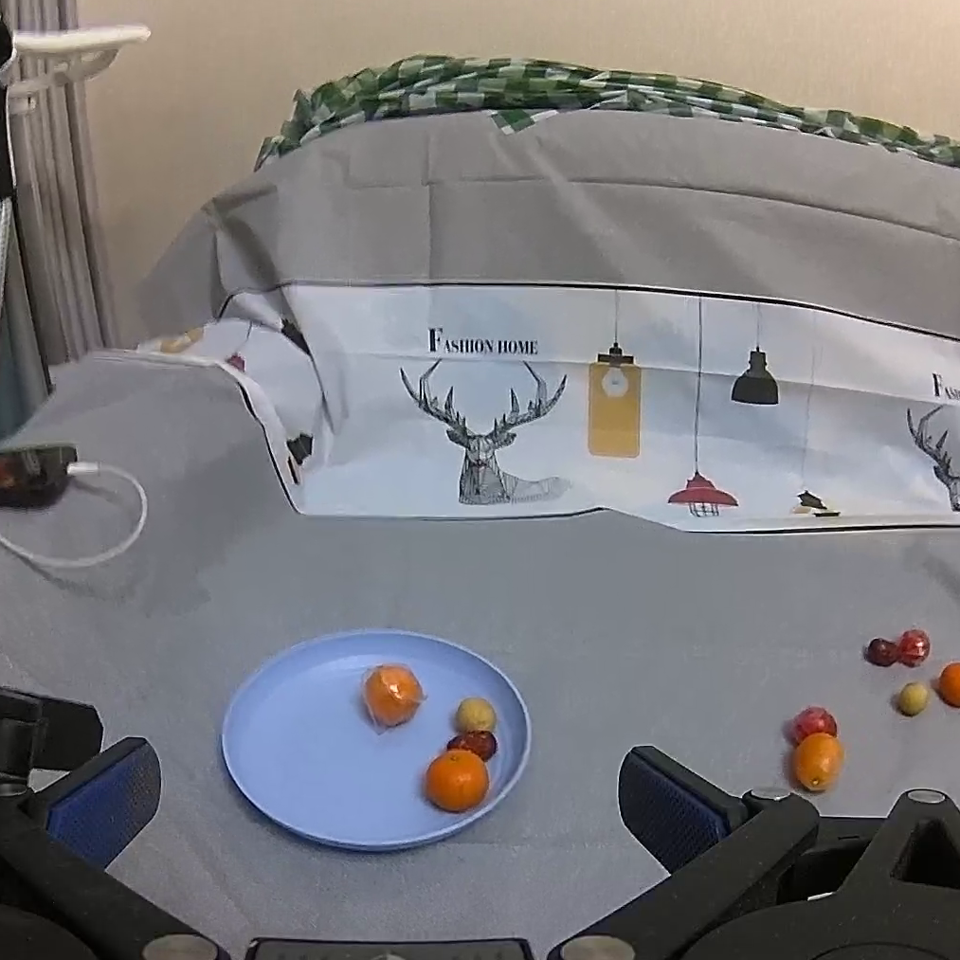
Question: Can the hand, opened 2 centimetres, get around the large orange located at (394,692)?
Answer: no

